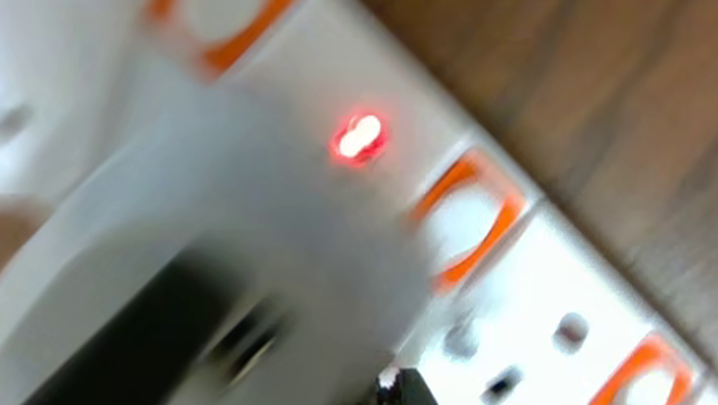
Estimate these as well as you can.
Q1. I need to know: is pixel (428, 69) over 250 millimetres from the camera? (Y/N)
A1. N.

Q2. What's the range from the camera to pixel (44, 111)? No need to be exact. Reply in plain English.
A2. Approximately 89 millimetres.

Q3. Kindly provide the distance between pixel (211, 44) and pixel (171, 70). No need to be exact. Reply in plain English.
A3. approx 8 millimetres

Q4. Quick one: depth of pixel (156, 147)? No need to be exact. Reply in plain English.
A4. Its depth is about 92 millimetres.

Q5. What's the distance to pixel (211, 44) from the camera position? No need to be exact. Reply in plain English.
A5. Estimated at 91 millimetres.

